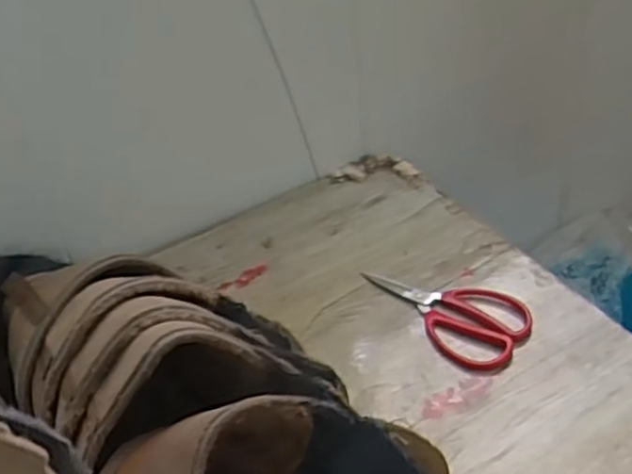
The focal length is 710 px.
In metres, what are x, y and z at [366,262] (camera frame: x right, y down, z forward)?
(0.059, 0.029, 0.821)

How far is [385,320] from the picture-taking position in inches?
29.37

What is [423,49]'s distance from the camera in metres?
1.065

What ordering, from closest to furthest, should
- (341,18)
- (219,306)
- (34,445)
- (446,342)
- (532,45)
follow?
(34,445) → (219,306) → (446,342) → (341,18) → (532,45)

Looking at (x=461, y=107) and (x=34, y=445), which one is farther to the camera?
(x=461, y=107)

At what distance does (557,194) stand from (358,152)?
482mm

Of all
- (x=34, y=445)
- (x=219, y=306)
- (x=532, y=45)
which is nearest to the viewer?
(x=34, y=445)

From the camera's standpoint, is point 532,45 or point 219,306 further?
point 532,45

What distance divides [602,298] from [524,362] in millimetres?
592

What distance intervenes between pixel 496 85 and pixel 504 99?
0.104 feet

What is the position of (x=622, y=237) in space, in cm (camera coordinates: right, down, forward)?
(54.2, 0.2, 122.5)

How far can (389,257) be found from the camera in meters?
0.826

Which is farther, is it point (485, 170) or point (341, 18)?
point (485, 170)

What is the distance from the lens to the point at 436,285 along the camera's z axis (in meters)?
0.778

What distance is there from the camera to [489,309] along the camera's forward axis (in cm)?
72.9

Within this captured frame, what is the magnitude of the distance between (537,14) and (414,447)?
33.86 inches

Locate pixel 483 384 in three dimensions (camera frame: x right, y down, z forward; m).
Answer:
(0.158, 0.139, 0.664)

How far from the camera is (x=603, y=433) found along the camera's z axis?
60.7 cm

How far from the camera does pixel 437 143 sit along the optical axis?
1206 millimetres

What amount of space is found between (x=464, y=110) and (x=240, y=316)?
0.713m

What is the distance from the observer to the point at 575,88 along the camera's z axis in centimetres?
121.4

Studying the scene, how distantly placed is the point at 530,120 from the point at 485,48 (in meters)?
0.160

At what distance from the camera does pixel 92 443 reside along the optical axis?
52.7cm
